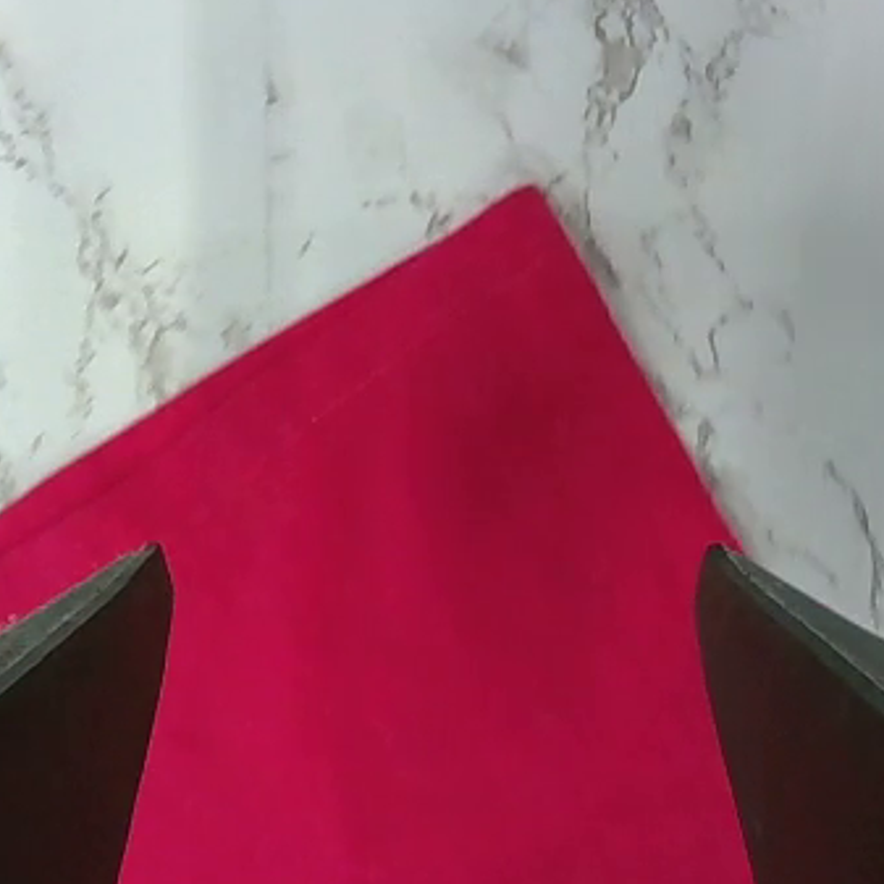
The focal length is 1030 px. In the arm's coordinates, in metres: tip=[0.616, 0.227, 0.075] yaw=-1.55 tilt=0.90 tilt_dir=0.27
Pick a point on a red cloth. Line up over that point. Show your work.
Red cloth: at (439, 835)
Spot straight below the gripper: (512, 543)
Error right in the picture: about -0.016 m
Error up in the picture: about -0.060 m
Picture right, in the arm's axes = (cos(yaw), sin(yaw)) = (cos(-1.55), sin(-1.55)) = (0.021, -1.000)
Picture up, in the arm's axes = (-sin(yaw), cos(yaw)) = (1.000, 0.021)
Move = error right * picture right + error up * picture up = -0.016 * (0.021, -1.000) + (-0.060) * (1.000, 0.021) = (-0.060, 0.015) m
New position = tip + move = (0.616, 0.227) + (-0.060, 0.015) = (0.556, 0.242) m
Length of the move = sqrt((-0.060)^2 + 0.015^2) = 0.062 m
Lined up to begin with (within 0.02 m)? 0.062 >= 0.02, so no
